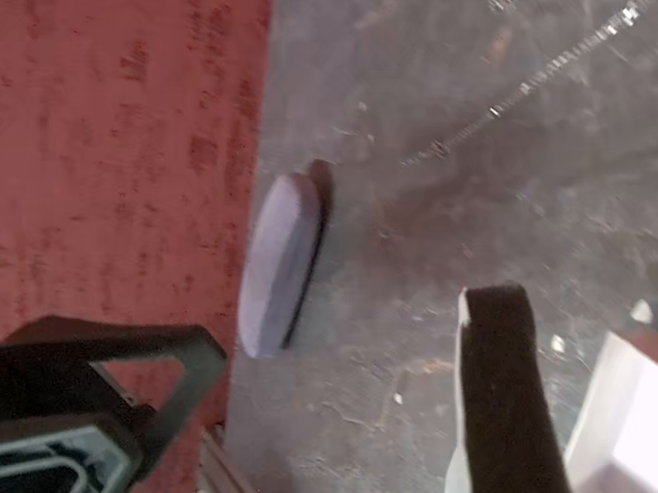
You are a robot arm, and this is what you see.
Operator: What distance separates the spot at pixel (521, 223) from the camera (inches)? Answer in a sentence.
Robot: The estimated depth of the spot at pixel (521, 223) from the camera is 10.9 in.
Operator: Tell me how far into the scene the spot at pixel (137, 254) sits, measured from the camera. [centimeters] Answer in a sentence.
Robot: The distance between the lens and the spot at pixel (137, 254) is 70.6 cm.
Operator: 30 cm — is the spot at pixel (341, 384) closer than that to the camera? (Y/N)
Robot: N.
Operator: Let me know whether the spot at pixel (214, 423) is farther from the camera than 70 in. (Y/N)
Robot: N.
